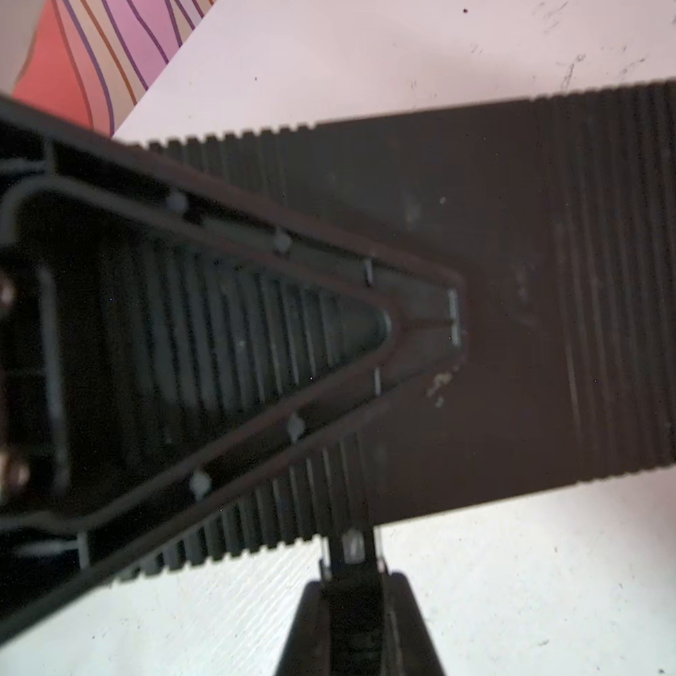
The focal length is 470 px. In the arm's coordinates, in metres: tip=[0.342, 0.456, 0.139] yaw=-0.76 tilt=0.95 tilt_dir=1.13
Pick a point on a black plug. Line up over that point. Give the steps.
Black plug: pixel (352, 620)
Going straight down, the gripper lands at: (346, 600)
Offset right in the image ≈ 0.003 m
Offset up in the image ≈ -0.002 m
Image right, in the arm's axes = (cos(yaw), sin(yaw)) = (cos(-0.76), sin(-0.76)) = (0.725, -0.689)
Image up, in the arm's axes = (-sin(yaw), cos(yaw)) = (0.689, 0.725)
Move = offset right · image right + offset up · image up = 0.003 · (0.725, -0.689) + (-0.002) · (0.689, 0.725) = (0.001, -0.004) m
New position = tip + move = (0.342, 0.456) + (0.001, -0.004) = (0.343, 0.452) m
Distance to move = √(0.001² + (-0.004)²) = 0.004 m
Lined up already (within 0.02 m)? 0.004 < 0.02, so yes
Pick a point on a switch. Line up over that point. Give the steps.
Switch: pixel (611, 282)
Going straight down, the gripper lands at: (346, 600)
Offset right in the image ≈ 0.057 m
Offset up in the image ≈ 0.049 m
Image right, in the arm's axes = (cos(yaw), sin(yaw)) = (cos(-0.76), sin(-0.76)) = (0.725, -0.689)
Image up, in the arm's axes = (-sin(yaw), cos(yaw)) = (0.689, 0.725)
Move = offset right · image right + offset up · image up = 0.057 · (0.725, -0.689) + 0.049 · (0.689, 0.725) = (0.075, -0.004) m
New position = tip + move = (0.342, 0.456) + (0.075, -0.004) = (0.417, 0.452) m
Distance to move = √(0.075² + (-0.004)²) = 0.075 m
Lined up already (within 0.02 m)? 0.075 ≥ 0.02, so no
